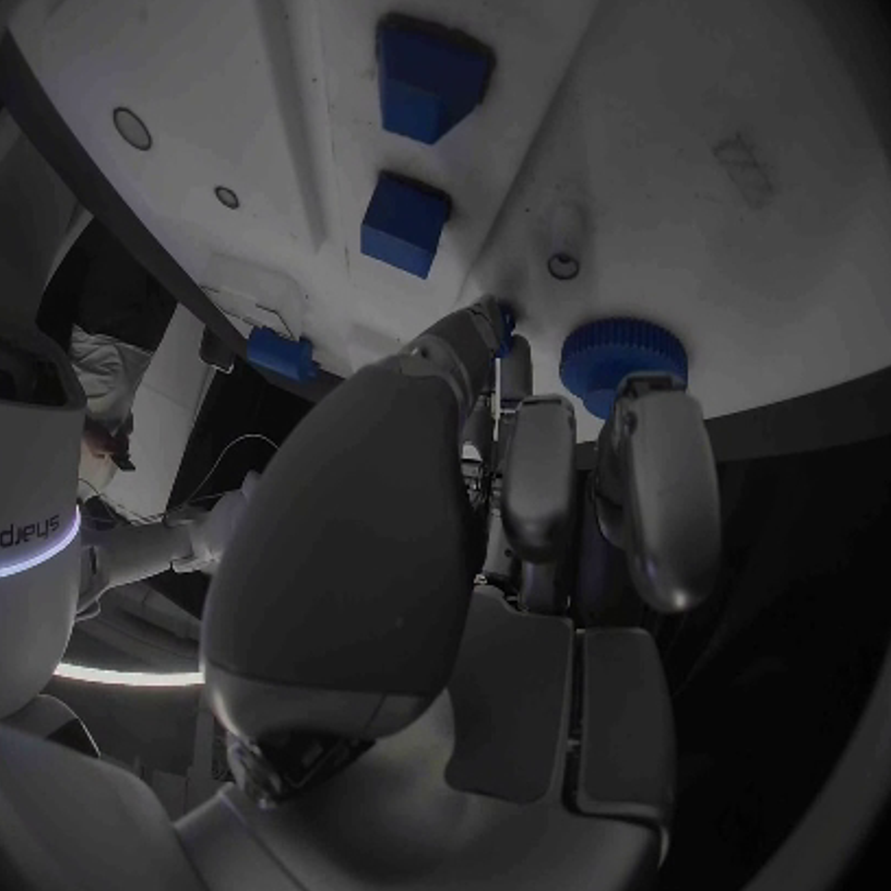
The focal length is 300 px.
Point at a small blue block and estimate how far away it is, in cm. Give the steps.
Position in the image: (402, 223)
Endpoints: (365, 212), (438, 237)
Size in pixels = sqrt((438 - 365)^2 + (237 - 212)^2) = 77 px
Physical size ≈ 2.0 cm
Distance = focal length * physical size / size in pixels = 300 * 2.0 / 77 = 7.8 cm
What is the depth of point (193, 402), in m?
1.734
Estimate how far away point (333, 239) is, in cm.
12.5
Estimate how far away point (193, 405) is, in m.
1.737
